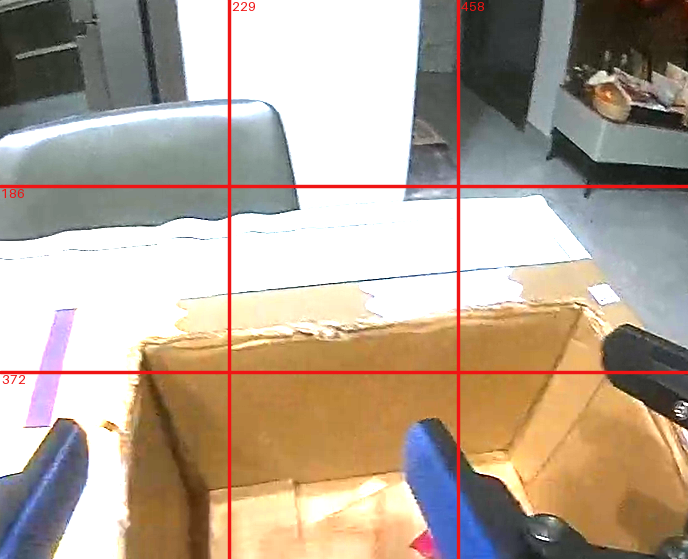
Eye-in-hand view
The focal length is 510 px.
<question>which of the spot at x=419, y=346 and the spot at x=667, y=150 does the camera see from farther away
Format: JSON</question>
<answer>{"result": "spot at x=667, y=150"}</answer>
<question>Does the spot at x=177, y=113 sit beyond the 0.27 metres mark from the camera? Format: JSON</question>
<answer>{"result": true}</answer>
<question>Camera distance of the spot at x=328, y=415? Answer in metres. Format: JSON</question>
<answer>{"result_m": 0.266}</answer>
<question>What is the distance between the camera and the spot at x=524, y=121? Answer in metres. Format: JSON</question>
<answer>{"result_m": 2.642}</answer>
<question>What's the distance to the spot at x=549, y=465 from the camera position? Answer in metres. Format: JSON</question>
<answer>{"result_m": 0.289}</answer>
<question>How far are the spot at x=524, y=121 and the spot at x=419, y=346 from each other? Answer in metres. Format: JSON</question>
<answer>{"result_m": 2.744}</answer>
